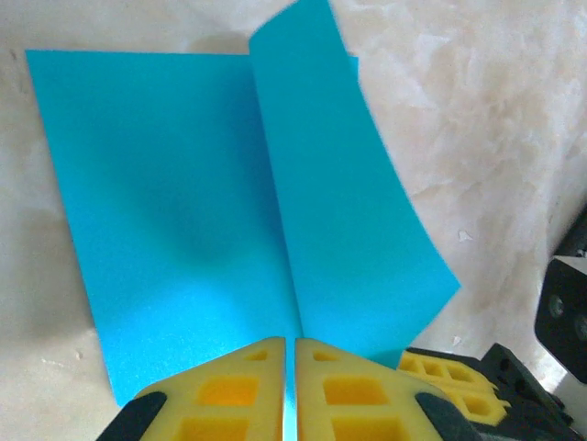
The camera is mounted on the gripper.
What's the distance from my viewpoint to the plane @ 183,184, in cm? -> Roughly 10.5cm from the viewpoint.
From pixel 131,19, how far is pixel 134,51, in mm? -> 7mm
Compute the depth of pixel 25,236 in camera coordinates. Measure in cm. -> 8.7cm or so.
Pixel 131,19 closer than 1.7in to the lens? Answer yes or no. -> no
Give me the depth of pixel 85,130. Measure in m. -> The camera is 0.088m from pixel 85,130.
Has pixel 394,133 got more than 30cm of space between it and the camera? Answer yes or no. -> no
